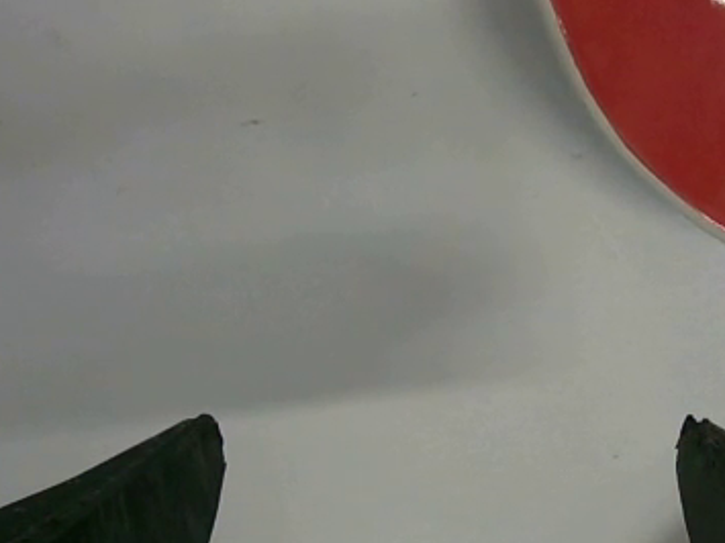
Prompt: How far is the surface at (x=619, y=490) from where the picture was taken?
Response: Approximately 24.3 centimetres.

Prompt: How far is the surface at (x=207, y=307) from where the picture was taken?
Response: Approximately 22.5 centimetres.

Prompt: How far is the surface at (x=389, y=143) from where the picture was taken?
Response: Approximately 19.6 centimetres.

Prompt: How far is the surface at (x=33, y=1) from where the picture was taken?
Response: Approximately 19.0 centimetres.

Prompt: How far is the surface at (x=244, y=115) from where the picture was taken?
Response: Approximately 19.7 centimetres.

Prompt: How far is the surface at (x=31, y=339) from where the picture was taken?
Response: Approximately 23.6 centimetres.

